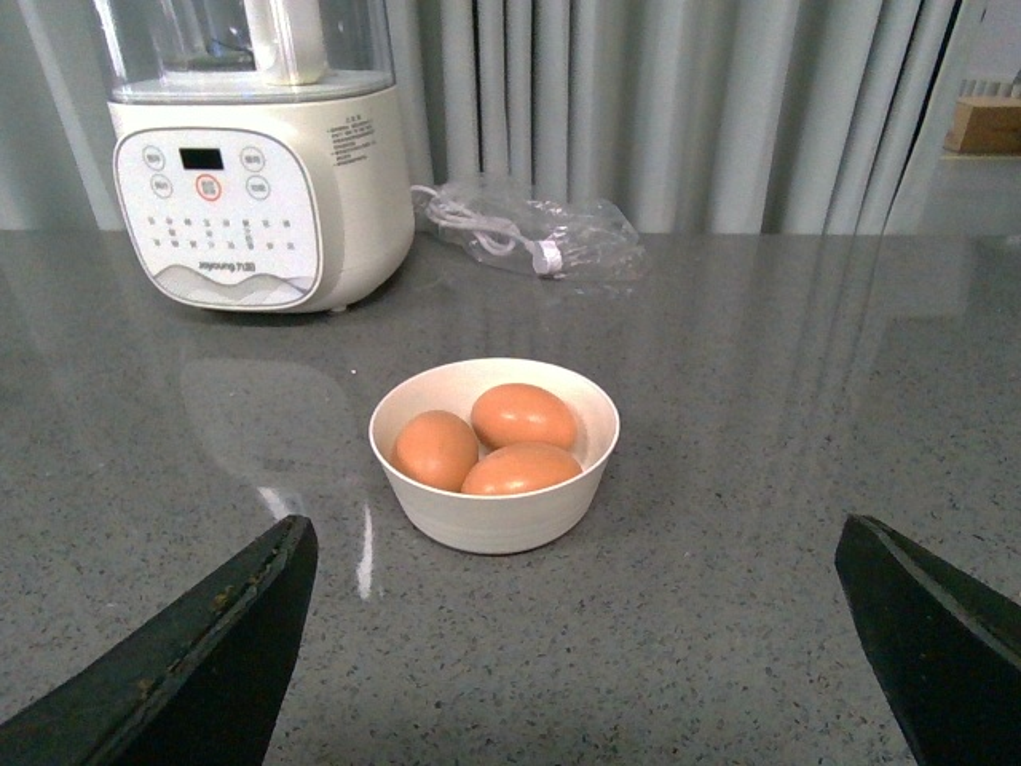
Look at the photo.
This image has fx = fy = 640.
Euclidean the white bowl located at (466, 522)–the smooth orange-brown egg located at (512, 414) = 7.5 centimeters
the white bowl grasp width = 11.0 centimeters
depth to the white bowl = 26.9 centimeters
